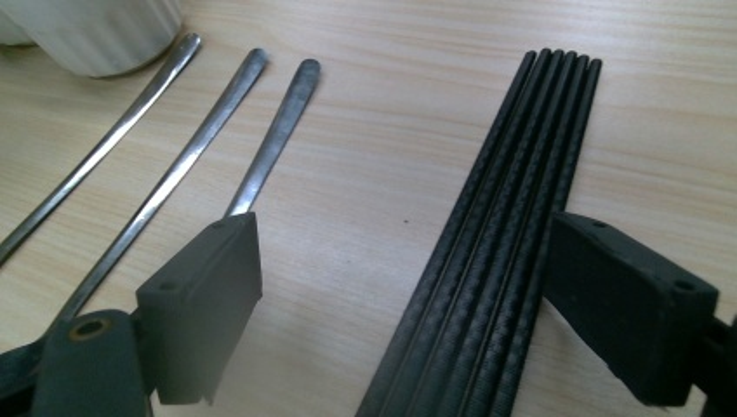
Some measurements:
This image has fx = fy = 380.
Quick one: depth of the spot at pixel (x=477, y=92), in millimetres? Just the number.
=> 146
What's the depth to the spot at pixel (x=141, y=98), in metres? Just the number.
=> 0.168
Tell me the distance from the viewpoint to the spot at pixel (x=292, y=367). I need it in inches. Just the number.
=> 4.2
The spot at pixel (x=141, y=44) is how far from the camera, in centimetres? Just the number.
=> 16.6
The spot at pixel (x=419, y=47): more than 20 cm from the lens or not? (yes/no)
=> No.
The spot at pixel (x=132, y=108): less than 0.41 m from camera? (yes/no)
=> Yes.
